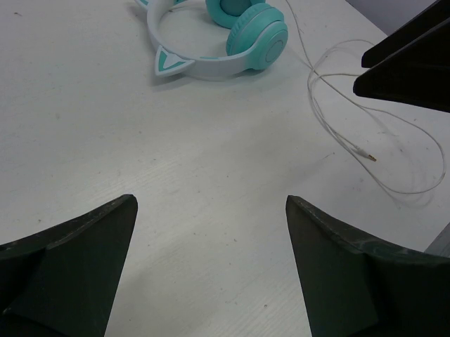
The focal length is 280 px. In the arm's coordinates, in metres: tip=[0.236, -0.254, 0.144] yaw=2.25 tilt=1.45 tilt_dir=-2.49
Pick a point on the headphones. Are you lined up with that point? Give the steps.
Headphones: at (256, 40)
Going straight down, the gripper lands at: (180, 261)
Error right in the picture ≈ 0.065 m
Error up in the picture ≈ 0.261 m
Picture right, in the arm's axes = (cos(yaw), sin(yaw)) = (cos(2.25), sin(2.25)) = (-0.628, 0.778)
Picture up, in the arm's axes = (-sin(yaw), cos(yaw)) = (-0.778, -0.628)
Move = error right * picture right + error up * picture up = 0.065 * (-0.628, 0.778) + 0.261 * (-0.778, -0.628) = (-0.244, -0.113) m
Target = tip + move = (0.236, -0.254) + (-0.244, -0.113) = (-0.008, -0.367) m
Distance to move = sqrt((-0.244)^2 + (-0.113)^2) = 0.269 m
Lined up (within 0.02 m)? 0.269 >= 0.02, so no
